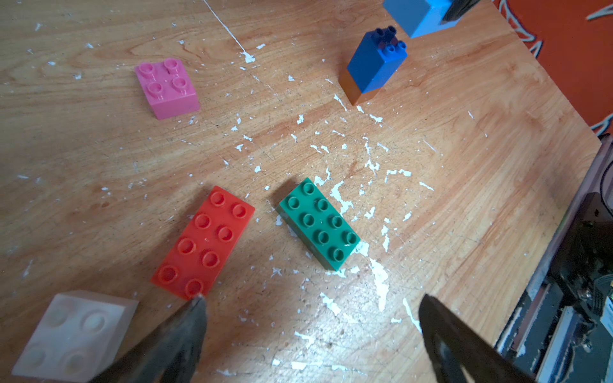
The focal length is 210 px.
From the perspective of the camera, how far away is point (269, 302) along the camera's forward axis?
155mm

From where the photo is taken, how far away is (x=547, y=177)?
318 millimetres

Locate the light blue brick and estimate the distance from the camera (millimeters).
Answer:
[418,15], 136 millimeters

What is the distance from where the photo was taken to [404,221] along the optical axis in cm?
21.3

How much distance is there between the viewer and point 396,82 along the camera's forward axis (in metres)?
0.271

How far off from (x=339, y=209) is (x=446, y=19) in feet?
0.495

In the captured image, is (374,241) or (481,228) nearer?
(374,241)

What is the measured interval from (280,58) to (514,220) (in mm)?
331

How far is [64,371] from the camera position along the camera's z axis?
0.105 meters

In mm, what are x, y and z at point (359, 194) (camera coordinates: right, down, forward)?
(48, 8, 205)

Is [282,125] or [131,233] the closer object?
[131,233]

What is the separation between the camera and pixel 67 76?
155 millimetres

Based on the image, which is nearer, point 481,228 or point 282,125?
point 282,125

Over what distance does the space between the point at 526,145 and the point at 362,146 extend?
0.966 feet

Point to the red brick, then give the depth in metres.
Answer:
[203, 241], 0.137 metres

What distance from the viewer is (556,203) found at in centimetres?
30.5

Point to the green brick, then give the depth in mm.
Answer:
[319,224], 163 mm

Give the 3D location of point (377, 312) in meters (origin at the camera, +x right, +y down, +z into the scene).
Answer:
(0.056, 0.098, 0.178)

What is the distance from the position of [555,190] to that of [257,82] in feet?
1.431

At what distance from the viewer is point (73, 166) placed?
0.462ft
